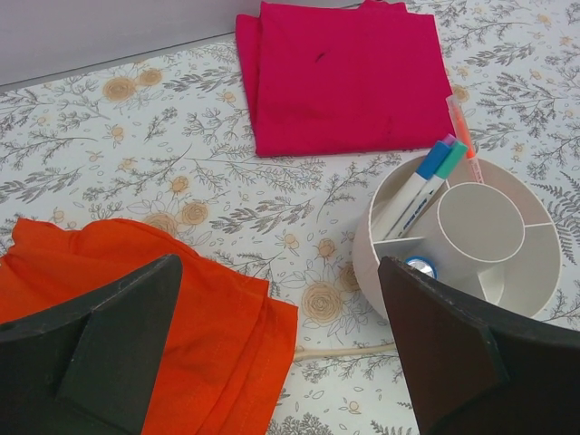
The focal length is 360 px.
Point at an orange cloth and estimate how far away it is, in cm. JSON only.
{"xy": [227, 362], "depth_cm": 27.8}
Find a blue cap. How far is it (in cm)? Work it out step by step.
Pixel: (433, 159)
Opposite edges: (421, 176), (445, 144)
Span in the image = sqrt((445 - 421)^2 + (176 - 144)^2) = 40 px
Actual span ≈ 3.0 cm
Distance from the camera = focal length * actual span / span in the image = 360 * 3.0 / 40 = 27.0 cm
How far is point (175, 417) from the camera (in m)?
0.265
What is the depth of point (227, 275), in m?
0.329
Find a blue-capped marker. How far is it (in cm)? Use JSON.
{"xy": [387, 217], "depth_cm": 29.9}
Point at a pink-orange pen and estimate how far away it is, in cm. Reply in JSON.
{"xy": [458, 118], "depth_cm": 27.5}
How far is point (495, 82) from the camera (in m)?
0.458
